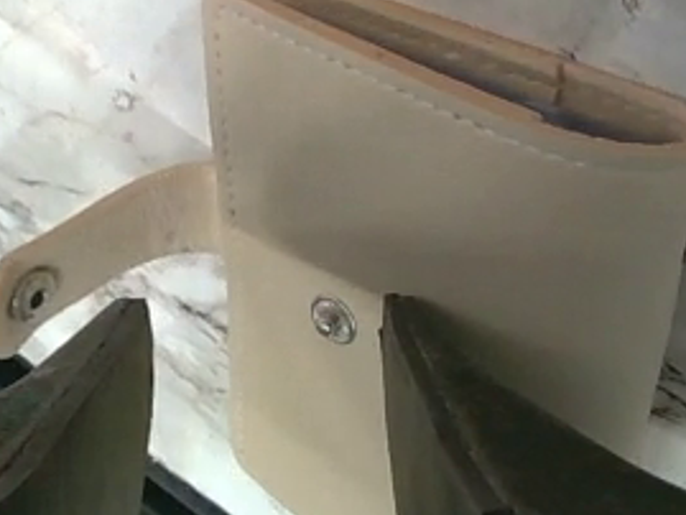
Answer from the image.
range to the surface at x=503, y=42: 12.9 cm
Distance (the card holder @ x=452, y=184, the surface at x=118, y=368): 4.8 cm
